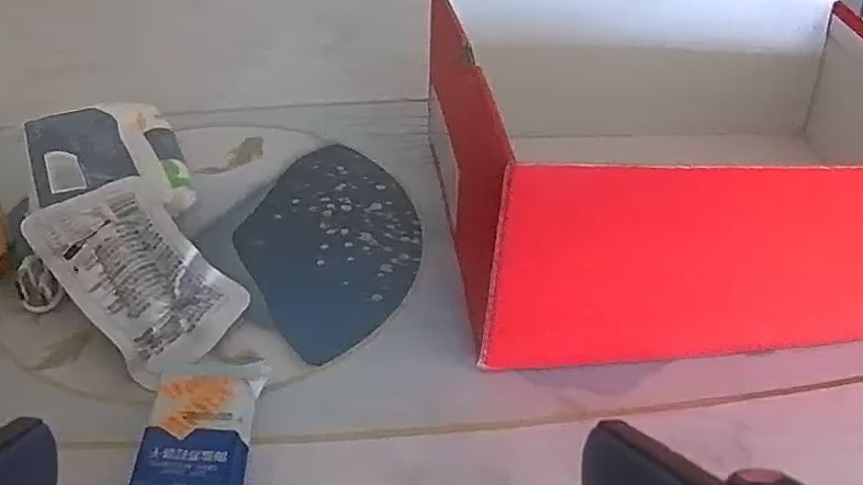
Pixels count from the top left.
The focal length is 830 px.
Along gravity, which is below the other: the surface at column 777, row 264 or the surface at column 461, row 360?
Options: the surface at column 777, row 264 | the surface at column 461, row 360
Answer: the surface at column 461, row 360
